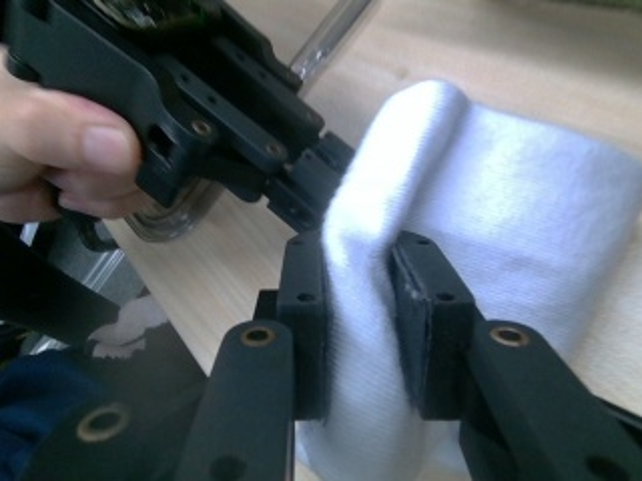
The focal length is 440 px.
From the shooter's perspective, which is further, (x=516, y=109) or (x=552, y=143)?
(x=516, y=109)

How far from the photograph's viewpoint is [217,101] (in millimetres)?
126

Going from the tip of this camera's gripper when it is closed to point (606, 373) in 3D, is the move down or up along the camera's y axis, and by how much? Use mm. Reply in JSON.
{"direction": "down", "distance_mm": 29}

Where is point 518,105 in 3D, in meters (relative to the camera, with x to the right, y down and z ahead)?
(0.070, -0.048, 0.155)

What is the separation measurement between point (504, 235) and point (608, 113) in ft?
0.28

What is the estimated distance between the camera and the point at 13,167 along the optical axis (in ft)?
0.47

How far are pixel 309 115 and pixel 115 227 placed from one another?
149mm

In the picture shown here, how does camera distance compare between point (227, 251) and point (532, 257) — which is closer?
point (532, 257)

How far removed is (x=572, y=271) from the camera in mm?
87

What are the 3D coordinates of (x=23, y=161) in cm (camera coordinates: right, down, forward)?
(-9.6, -2.6, 13.9)

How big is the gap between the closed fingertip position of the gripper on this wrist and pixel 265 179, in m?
0.04

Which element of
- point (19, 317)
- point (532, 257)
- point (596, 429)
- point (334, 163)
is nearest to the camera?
point (596, 429)

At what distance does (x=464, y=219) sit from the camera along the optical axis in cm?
9.1

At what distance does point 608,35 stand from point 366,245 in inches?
5.12

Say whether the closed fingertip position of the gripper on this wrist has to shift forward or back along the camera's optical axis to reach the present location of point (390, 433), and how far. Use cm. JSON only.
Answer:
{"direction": "back", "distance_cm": 3.4}

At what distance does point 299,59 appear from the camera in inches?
8.61

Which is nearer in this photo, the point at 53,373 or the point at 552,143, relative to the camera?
the point at 552,143

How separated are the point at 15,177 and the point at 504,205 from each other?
155 millimetres

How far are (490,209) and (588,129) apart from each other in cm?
7.9

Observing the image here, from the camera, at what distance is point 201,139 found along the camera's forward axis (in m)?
0.11

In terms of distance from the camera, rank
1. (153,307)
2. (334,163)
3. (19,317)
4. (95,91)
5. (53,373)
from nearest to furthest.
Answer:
(95,91), (334,163), (53,373), (153,307), (19,317)

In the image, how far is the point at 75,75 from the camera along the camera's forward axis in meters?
0.12

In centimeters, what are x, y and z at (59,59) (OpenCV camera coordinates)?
(-7.2, -5.0, 11.9)

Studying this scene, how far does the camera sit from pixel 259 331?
0.07 m

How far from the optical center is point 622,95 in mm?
139

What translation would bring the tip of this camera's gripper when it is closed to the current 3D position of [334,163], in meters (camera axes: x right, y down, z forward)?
(-0.004, -0.031, 0.030)

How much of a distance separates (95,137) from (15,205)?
7.1cm
